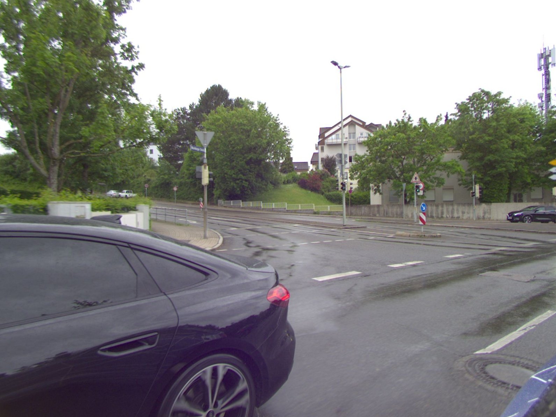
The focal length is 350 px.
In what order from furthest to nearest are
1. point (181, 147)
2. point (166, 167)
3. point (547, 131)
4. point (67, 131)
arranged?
point (181, 147), point (166, 167), point (547, 131), point (67, 131)

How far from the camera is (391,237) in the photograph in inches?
648

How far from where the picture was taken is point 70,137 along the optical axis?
18.5 metres

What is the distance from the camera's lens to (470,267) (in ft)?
28.9

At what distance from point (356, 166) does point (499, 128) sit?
14201mm

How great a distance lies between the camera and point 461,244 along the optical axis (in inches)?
552

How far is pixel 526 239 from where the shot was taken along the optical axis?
621 inches

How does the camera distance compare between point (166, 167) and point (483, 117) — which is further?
point (166, 167)

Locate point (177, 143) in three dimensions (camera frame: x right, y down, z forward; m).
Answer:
(-20.66, -12.91, 70.06)

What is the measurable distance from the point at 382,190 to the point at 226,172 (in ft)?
70.9

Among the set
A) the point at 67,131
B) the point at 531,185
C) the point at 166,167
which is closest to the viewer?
the point at 67,131

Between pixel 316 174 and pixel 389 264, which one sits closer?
pixel 389 264

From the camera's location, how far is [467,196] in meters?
45.2

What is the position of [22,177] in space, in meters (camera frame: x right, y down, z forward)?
(-20.22, -2.39, 26.64)

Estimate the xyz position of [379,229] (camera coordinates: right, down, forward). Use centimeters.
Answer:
(593, 117, 2065)

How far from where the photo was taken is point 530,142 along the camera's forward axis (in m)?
37.4

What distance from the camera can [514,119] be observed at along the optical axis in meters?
35.0

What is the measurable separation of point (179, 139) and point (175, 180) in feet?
36.7

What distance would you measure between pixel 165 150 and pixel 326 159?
112ft

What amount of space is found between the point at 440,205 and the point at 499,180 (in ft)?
21.4

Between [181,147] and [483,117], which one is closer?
[483,117]

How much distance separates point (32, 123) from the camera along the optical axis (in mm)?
19807

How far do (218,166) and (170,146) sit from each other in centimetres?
2062
